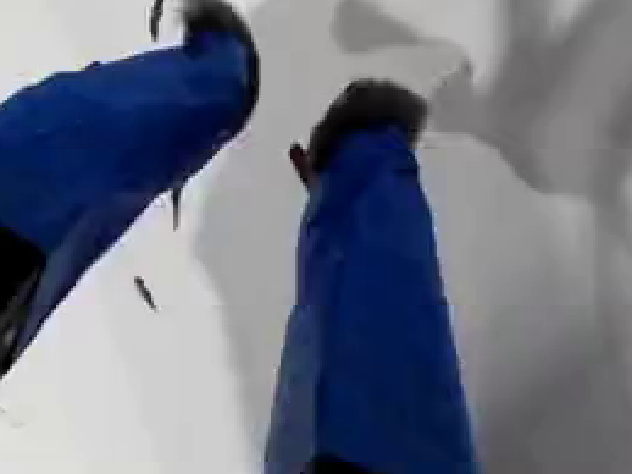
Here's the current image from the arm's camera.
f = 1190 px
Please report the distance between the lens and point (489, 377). 19.4cm.
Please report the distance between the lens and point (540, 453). 19.2cm.
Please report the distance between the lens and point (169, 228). 22.0cm.
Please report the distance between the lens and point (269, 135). 20.5cm.
